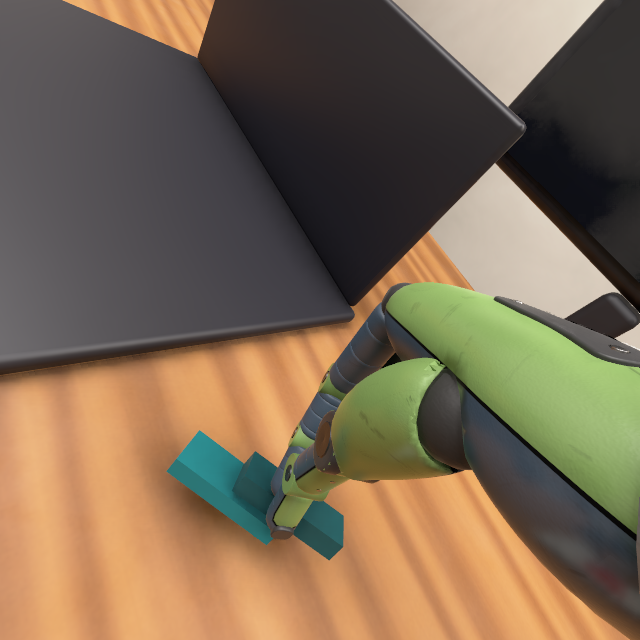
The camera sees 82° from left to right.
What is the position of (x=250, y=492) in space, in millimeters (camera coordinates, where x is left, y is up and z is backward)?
(33, -82, -174)

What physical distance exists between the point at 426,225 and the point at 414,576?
0.25 meters

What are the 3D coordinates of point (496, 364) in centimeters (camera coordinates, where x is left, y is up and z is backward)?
(-3.3, -0.8, -6.9)

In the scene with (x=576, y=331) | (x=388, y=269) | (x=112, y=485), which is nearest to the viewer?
(x=576, y=331)

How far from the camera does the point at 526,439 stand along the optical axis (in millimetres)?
57

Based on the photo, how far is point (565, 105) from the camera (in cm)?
40.8

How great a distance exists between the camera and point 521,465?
5.7 centimetres

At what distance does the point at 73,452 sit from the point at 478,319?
0.658ft

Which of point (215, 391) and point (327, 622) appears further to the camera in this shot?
point (215, 391)

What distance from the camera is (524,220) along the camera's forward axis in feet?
3.81

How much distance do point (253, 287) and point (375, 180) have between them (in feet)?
0.47

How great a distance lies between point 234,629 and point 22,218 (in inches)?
10.34

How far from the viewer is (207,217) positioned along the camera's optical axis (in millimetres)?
326

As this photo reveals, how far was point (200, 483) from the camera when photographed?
6.76 inches

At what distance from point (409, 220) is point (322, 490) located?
0.759 ft

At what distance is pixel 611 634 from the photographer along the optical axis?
1.024ft

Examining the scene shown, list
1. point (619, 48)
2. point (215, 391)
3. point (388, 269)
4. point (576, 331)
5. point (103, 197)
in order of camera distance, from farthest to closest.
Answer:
point (619, 48) > point (388, 269) > point (103, 197) > point (215, 391) > point (576, 331)

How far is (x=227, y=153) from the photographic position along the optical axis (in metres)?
0.41

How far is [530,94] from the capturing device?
435mm

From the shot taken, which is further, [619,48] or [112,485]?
[619,48]

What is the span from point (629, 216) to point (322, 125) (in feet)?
1.09

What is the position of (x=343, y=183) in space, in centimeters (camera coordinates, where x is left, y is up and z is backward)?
(-2.3, 13.1, -35.0)

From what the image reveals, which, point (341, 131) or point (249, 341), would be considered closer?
point (249, 341)
